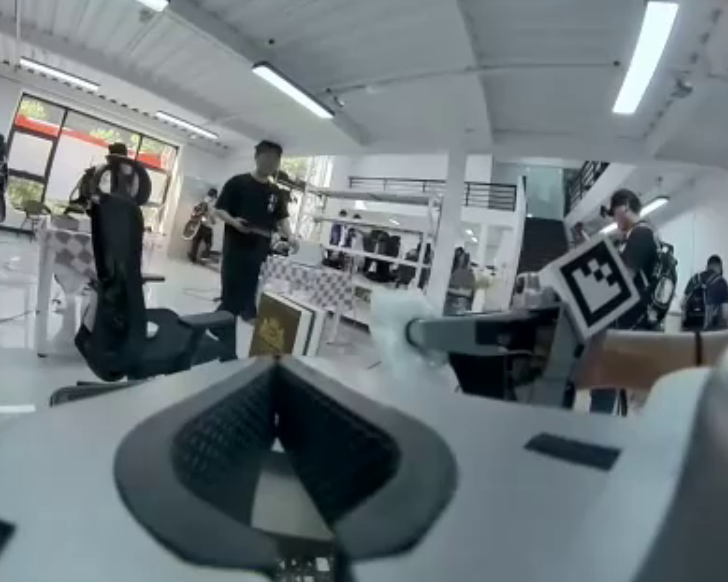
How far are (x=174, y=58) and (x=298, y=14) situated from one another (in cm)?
185.0

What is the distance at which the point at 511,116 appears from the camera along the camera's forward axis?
119.82 inches

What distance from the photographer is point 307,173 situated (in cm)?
480.1

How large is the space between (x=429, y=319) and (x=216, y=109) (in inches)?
191.67

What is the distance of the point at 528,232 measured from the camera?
712.9 cm

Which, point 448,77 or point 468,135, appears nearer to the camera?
point 448,77

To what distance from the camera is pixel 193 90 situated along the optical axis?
9.434 ft

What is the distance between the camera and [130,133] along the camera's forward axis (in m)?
3.366

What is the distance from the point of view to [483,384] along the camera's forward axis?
28.9cm

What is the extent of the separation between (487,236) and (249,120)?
7128 mm

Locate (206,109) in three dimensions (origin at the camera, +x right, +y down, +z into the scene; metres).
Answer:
(-2.342, -2.803, 3.300)

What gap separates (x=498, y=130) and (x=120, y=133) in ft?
20.459

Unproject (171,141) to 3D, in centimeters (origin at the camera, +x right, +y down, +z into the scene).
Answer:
(-347.5, -270.0, 386.7)

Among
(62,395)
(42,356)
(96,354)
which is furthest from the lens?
(42,356)

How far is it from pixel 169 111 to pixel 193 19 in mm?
2661

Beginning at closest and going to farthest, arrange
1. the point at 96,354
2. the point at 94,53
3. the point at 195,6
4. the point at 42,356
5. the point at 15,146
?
the point at 96,354 → the point at 42,356 → the point at 195,6 → the point at 94,53 → the point at 15,146

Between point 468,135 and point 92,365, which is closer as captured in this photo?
point 92,365

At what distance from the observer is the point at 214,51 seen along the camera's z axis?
2039 millimetres

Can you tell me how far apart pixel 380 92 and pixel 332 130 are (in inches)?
56.20

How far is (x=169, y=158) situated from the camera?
158.15 inches

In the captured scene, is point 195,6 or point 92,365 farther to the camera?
point 195,6

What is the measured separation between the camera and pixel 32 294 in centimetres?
144.5

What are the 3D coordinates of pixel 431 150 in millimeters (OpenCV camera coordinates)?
(1087, -2000, 3949)
